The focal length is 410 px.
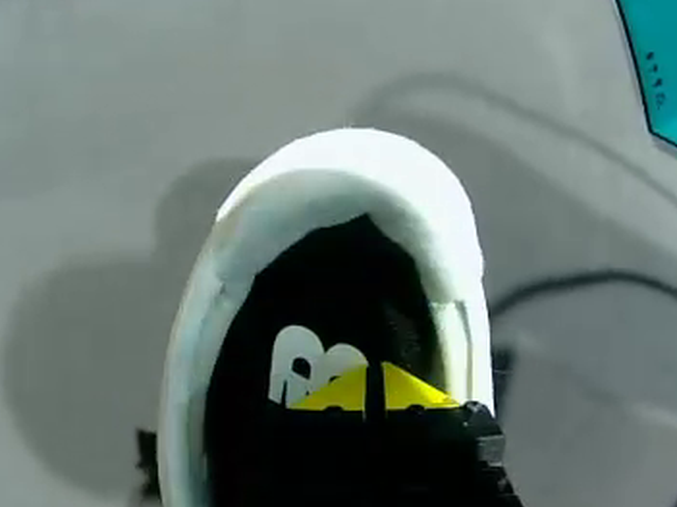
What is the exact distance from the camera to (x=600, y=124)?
0.713 ft

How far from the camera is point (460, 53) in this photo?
207 millimetres

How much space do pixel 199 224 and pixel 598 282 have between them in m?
0.21

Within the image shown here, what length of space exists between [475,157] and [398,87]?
54mm

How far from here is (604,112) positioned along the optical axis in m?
0.22

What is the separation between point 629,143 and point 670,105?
1.87 inches

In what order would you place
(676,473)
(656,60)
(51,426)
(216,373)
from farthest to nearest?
1. (656,60)
2. (676,473)
3. (51,426)
4. (216,373)

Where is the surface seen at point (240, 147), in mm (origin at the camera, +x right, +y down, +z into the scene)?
(-46, -48, 179)

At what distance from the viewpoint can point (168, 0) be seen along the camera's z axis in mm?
185

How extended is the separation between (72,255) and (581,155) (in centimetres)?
27.9

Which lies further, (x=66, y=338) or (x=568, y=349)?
(x=568, y=349)

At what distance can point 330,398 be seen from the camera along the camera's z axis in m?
0.09

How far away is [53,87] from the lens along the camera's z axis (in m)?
0.17

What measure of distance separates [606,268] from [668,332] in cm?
7.6

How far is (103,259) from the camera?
0.16 m

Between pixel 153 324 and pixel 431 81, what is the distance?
18.1cm

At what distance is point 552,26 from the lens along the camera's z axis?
22.6 cm

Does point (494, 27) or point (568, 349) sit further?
point (494, 27)

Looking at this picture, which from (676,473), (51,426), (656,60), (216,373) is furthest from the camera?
(656,60)

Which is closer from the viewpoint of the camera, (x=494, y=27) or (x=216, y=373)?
(x=216, y=373)

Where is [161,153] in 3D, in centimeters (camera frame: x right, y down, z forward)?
(-8.3, -4.4, 17.3)

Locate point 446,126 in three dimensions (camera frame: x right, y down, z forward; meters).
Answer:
(0.055, -0.065, 0.197)

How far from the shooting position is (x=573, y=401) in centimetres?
18.3
